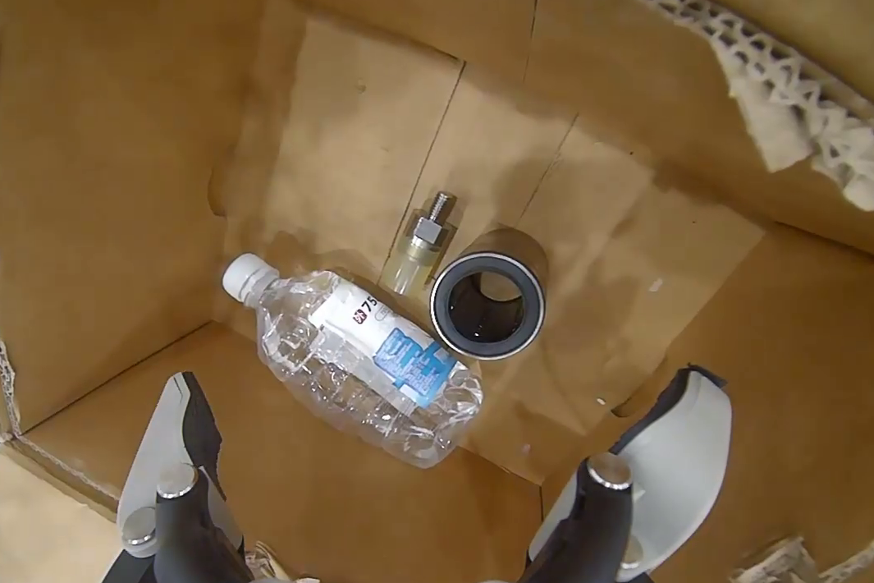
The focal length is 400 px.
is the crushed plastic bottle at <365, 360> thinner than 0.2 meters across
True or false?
True.
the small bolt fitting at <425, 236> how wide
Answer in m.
0.028 meters.
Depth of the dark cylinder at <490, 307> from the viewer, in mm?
212 millimeters.
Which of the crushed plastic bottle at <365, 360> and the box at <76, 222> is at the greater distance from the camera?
The crushed plastic bottle.
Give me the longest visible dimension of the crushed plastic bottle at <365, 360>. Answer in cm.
18.5 centimeters.
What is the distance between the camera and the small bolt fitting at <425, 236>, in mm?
226 millimeters.
